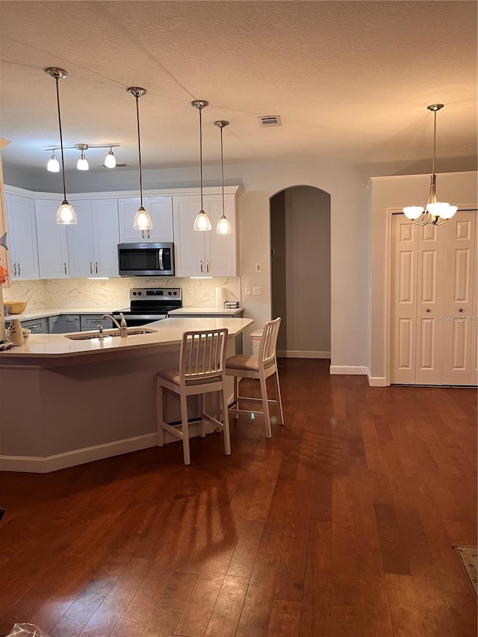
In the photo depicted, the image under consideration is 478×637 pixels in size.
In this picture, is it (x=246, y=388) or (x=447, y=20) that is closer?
(x=447, y=20)

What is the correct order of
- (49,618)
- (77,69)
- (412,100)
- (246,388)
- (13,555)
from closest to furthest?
(49,618)
(13,555)
(77,69)
(412,100)
(246,388)

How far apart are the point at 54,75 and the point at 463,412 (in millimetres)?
4406

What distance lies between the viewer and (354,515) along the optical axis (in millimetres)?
2859

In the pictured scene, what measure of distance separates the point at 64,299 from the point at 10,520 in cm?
449

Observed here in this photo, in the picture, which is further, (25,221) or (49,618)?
(25,221)

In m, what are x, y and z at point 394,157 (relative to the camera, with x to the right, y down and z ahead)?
(1.86, -1.92, 5.90)

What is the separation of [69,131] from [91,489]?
3.27m

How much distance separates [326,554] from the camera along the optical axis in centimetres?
249

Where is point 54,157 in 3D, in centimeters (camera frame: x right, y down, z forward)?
(-212, -186, 571)

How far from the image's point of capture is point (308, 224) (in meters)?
7.30

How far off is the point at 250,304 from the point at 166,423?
280 cm

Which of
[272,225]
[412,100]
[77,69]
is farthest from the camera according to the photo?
[272,225]

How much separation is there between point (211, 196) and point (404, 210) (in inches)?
94.0

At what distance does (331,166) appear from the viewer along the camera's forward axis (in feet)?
20.1

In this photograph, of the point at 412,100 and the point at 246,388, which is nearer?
the point at 412,100

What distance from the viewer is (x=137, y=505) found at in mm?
3020

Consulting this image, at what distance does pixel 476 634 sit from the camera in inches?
76.4

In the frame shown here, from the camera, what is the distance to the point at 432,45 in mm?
2885

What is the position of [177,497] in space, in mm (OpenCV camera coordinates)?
(-387, 1127, 3111)

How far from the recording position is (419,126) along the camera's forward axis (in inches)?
185

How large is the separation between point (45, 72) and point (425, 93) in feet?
8.92

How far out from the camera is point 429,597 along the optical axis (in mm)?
2156
